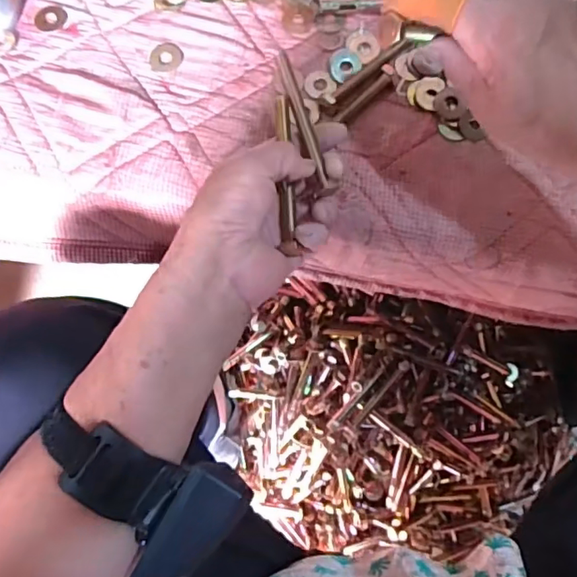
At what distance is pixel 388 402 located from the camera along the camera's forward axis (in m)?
0.638

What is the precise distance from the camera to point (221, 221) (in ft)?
0.930

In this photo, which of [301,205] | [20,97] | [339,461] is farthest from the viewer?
[339,461]

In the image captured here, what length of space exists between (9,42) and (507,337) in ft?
2.252

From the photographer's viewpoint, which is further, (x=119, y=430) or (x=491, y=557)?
(x=491, y=557)

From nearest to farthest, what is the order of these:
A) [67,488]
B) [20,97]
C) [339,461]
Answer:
[67,488] < [20,97] < [339,461]

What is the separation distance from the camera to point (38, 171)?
38.5cm

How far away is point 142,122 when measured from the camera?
1.283 ft

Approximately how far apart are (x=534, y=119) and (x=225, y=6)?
0.264 m

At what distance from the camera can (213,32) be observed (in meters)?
0.412

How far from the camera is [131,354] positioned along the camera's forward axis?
269 millimetres

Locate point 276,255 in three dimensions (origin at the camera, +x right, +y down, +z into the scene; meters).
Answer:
(-0.007, -0.020, 0.327)

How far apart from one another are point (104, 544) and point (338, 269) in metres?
0.273

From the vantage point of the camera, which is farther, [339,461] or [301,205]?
[339,461]

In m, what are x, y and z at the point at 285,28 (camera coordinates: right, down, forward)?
(-0.002, -0.207, 0.421)

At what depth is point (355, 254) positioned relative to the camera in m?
0.405

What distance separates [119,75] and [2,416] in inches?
10.24

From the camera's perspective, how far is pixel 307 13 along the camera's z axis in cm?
42.2

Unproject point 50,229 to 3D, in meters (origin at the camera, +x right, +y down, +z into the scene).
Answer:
(-0.187, -0.046, 0.413)

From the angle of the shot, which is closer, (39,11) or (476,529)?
(39,11)

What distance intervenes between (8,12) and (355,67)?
0.887 feet

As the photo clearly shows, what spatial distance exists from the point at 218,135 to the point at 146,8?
0.414 ft

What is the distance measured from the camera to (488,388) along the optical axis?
0.665 meters
